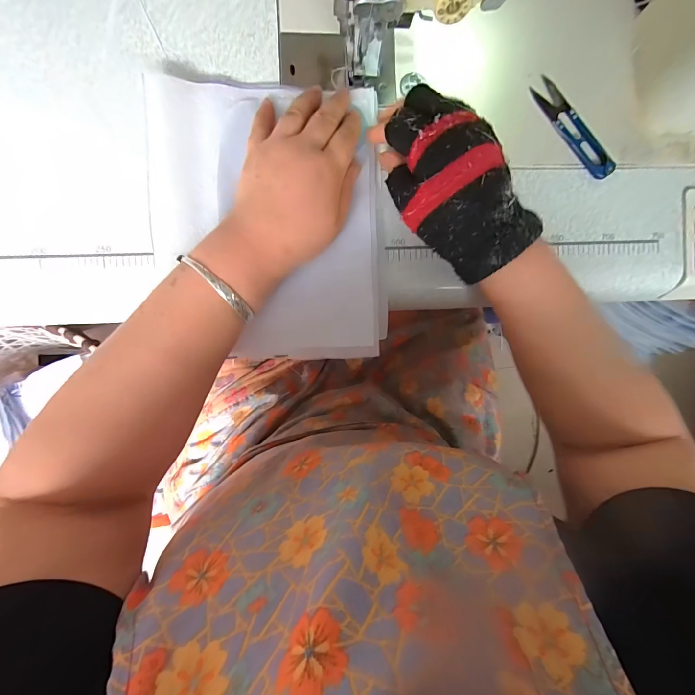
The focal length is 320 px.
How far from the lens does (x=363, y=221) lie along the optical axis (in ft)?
0.897

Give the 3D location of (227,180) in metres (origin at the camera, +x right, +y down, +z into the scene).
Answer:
(-0.099, -0.138, 0.267)

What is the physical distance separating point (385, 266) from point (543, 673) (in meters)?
0.266

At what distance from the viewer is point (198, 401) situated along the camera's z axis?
0.244 m

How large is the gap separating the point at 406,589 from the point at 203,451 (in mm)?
324

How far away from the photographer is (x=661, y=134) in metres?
0.297

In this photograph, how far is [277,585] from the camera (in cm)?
16.2

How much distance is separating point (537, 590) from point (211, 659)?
0.532ft

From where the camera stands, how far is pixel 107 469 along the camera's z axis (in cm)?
20.0

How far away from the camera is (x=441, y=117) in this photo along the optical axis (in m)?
0.214

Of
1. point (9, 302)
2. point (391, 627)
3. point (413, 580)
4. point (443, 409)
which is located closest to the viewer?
point (391, 627)

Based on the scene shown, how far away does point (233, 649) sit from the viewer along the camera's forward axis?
0.468ft

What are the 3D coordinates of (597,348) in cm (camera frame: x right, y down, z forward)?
(18.4, 0.1, 23.7)

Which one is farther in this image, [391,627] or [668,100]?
[668,100]

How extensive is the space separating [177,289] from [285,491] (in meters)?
0.153

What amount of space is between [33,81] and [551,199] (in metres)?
0.454

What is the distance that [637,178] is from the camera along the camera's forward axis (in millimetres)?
301

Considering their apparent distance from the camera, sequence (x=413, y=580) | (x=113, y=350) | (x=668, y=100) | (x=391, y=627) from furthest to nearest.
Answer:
(x=668, y=100), (x=113, y=350), (x=413, y=580), (x=391, y=627)

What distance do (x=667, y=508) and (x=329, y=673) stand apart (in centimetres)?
24.2

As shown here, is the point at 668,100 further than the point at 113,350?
Yes

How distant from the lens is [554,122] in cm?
29.4

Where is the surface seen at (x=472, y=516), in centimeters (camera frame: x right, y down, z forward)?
(7.9, 10.6, 20.3)

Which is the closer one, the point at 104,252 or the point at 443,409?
the point at 104,252
